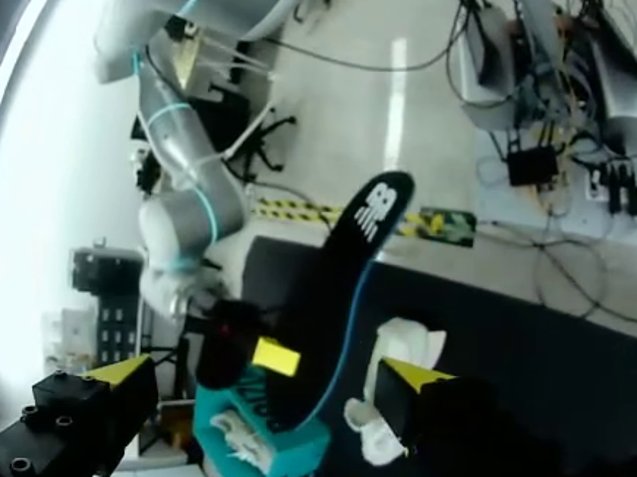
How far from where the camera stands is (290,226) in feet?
6.864

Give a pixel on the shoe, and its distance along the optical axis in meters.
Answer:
[404, 344], 0.426 meters

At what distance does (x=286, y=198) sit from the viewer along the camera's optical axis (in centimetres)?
218.0

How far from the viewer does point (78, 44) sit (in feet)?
6.160

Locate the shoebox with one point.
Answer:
[270, 452]

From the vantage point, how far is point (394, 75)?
5.136 feet

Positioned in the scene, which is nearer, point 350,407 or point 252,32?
point 252,32

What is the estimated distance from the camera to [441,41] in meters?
1.331

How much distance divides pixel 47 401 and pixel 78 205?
303.9 cm

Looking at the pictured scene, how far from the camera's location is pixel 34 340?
1.991 m

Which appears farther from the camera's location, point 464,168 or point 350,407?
point 464,168

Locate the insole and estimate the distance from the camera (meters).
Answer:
(343, 268), 0.263 meters

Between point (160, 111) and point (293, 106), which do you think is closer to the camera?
point (160, 111)

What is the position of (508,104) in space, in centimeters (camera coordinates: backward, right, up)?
(-79.5, 63.2, 42.4)

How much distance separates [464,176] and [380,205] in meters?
1.146

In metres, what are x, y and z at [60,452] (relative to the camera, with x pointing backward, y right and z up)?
(-0.036, -0.053, -0.047)

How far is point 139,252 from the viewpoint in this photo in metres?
2.534

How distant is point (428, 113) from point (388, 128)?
25.4 centimetres

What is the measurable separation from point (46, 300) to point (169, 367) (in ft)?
5.167

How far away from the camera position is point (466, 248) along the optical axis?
1.192 meters
